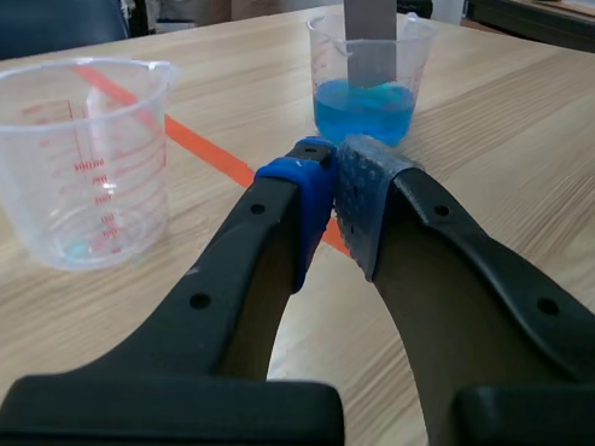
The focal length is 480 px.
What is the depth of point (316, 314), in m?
0.215
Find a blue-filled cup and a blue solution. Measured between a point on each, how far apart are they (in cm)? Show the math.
Blue-filled cup: at (365, 78), depth ≈ 32.7 cm
Blue solution: at (378, 111), depth ≈ 34.1 cm
Offset across the image ≈ 2.4 cm
Depth offset = 34.1 - 32.7 = 1.4 cm
Distance = sqrt(offset across the image^2 + depth offset^2) = sqrt(2.4^2 + 1.4^2) = 2.8 cm
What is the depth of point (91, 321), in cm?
20.8
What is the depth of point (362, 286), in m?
0.232
